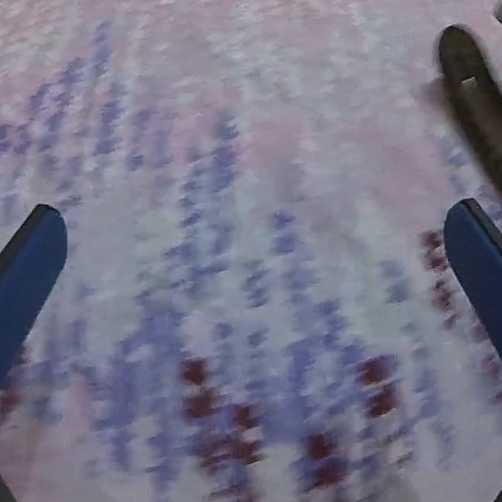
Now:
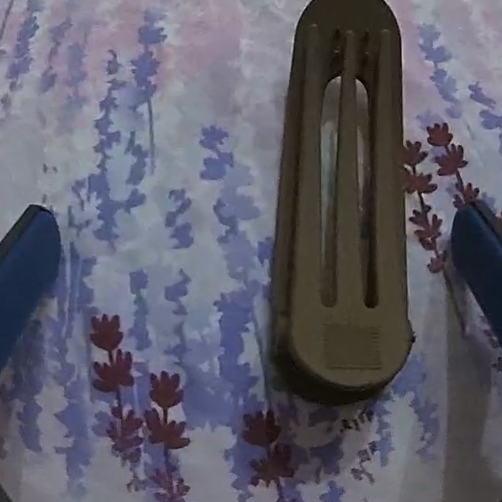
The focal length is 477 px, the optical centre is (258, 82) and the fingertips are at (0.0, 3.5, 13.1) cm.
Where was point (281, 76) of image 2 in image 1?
[335, 173]
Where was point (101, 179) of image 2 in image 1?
[191, 248]
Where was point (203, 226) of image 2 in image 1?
[277, 289]
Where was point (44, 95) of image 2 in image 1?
[133, 173]
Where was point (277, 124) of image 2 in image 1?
[333, 211]
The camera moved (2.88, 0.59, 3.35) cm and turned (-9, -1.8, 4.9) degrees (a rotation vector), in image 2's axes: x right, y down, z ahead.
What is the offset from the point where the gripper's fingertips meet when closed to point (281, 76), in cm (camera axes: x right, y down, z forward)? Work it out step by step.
Match in image 1: (335, 173)
Lens distortion: small
Without the rotation = (335, 173) rotated by (9, 1.8, -4.9) degrees = (353, 90)
Parallax in x = 353 - 281 = 72 px
Pixels from centre = 353 - 258 = 95 px
Depth = (focal length * move right - pixels from centre * move ahead) / parallax = (477 * 2.88 - 95 * 3.35) / 72 = (1373.76 - 318.25) / 72 = 1055.51 / 72 = 14.7 cm
Right of the camera = (x - centre x) * depth / focal length = (281 - 258) * 14.7 / 477 = 0.7 cm
Down from the camera = (y - centre y) * depth / focal length = (76 - 82) * 14.7 / 477 = -0.2 cm
From the fingertips = (right, down, depth) - fingertips = (0.7, -0.2, 14.7) - (0.0, 3.5, 13.1) = (0.7, -3.7, 1.6) cm
Between the fingers? no
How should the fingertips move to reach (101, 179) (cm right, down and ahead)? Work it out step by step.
Match in image 1: (191, 248)
Lens distortion: small
Without the rotation = (191, 248) rotated by (9, 1.8, -4.9) degrees = (219, 172)
Parallax in x = 219 - 101 = 118 px
Pixels from centre = 219 - 258 = -39 px
Depth = (focal length * move right - pixels from centre * move ahead) / parallax = (477 * 2.88 - (-39) * 3.35) / 118 = (1373.76 - (-130.65)) / 118 = 1504.41 / 118 = 12.7 cm
Right of the camera: about -4.4 cm
Down from the camera: about 2.7 cm
From the fingertips = (right, down, depth) - fingertips = (-4.4, 2.7, 12.7) - (0.0, 3.5, 13.1) = (-4.4, -0.8, -0.4) cm
Between the fingers? maybe
